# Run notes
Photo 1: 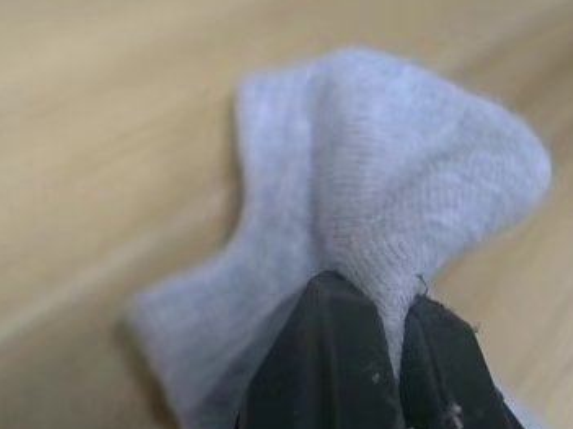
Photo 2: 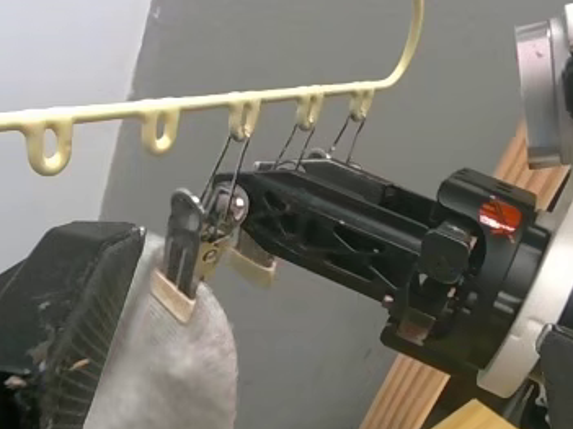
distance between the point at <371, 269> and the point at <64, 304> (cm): 11.4
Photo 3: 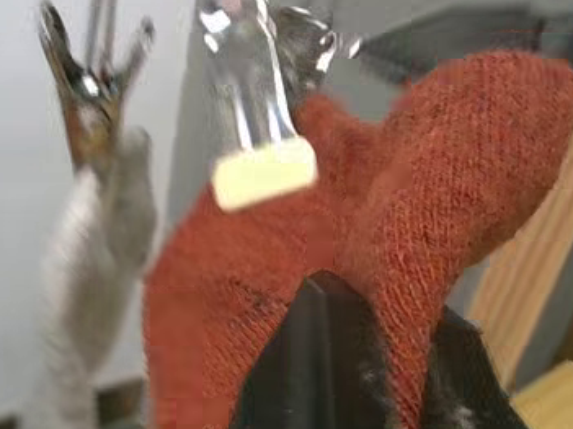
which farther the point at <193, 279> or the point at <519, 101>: point at <193, 279>
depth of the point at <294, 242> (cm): 12.4
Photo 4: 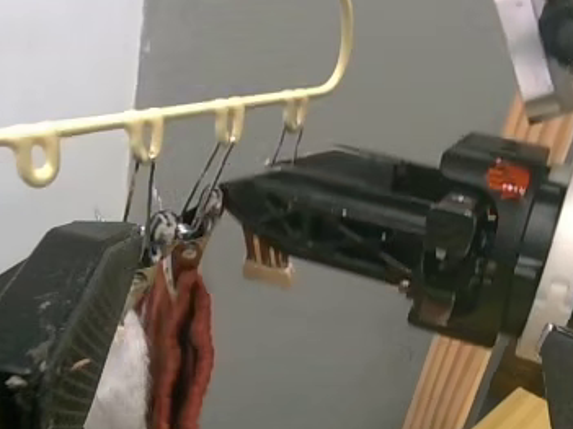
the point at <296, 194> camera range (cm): 17.3
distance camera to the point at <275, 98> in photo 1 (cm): 12.3
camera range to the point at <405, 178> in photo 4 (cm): 17.7
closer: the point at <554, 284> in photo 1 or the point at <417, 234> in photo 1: point at <417, 234> in photo 1
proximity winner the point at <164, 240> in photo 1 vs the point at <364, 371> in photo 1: point at <364, 371> in photo 1
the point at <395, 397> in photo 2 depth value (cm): 77.0
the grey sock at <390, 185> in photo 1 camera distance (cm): 10.1
